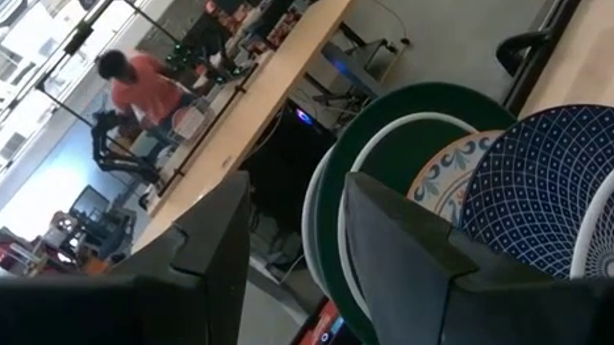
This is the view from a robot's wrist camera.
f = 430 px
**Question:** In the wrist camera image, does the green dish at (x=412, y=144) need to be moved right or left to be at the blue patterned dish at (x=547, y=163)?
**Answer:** Right.

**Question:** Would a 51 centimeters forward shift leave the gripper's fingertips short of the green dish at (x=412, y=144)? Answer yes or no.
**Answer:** No.

